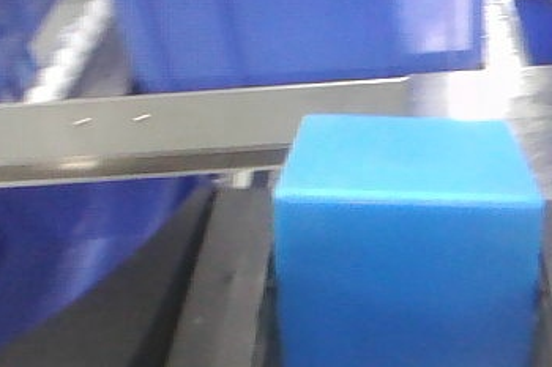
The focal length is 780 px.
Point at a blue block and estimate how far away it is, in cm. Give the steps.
Position in the image: (409, 218)
Edge pixels: (277, 270), (537, 274)
Size in the image = sqrt((537 - 277)^2 + (274 - 270)^2) = 260 px
Real size: about 3.4 cm
Depth = focal length * real size / size in the image = 780 * 3.4 / 260 = 10.2 cm
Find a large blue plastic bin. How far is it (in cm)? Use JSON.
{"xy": [328, 2], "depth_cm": 65.5}
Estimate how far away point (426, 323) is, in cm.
10.5
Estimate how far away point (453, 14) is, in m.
0.67
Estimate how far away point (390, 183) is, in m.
0.10
